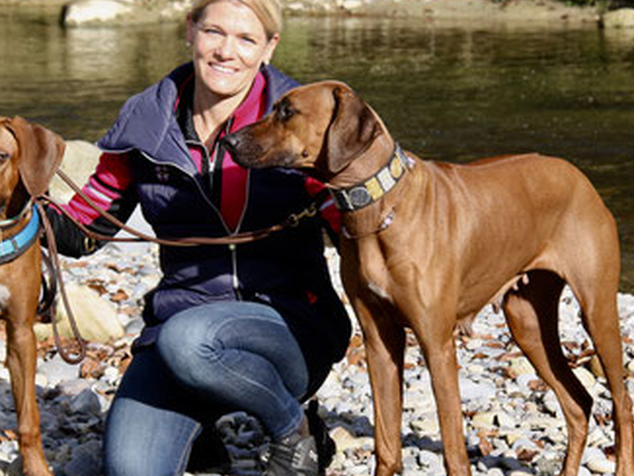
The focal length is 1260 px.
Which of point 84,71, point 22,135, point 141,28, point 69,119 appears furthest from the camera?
point 141,28

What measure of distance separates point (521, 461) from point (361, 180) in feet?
4.66

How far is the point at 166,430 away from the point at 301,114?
45.3 inches

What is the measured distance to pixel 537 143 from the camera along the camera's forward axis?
37.8ft

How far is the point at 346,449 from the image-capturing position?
181 inches

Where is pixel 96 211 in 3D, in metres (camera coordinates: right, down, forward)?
(-0.77, -0.09, 4.39)

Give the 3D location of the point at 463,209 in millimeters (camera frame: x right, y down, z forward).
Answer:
(437, -85, 3818)

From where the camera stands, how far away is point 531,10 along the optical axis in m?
20.3

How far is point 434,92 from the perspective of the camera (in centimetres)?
1376

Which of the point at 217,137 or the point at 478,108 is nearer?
the point at 217,137

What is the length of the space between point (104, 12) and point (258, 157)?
17.8 m

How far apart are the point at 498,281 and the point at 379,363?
1.54 feet

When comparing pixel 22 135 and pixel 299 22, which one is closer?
pixel 22 135

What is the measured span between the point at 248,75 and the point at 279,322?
0.83 m

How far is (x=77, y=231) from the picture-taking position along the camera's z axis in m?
4.32

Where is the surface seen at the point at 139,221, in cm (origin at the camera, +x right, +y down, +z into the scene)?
(-117, -11, 826)

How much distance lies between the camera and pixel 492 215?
12.7ft

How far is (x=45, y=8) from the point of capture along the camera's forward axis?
73.0 feet

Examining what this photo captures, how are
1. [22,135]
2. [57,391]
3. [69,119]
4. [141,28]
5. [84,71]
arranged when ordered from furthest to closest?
[141,28] → [84,71] → [69,119] → [57,391] → [22,135]

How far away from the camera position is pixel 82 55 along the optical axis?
667 inches

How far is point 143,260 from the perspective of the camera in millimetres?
7410

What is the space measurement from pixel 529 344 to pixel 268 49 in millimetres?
1329

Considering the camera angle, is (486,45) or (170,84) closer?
(170,84)
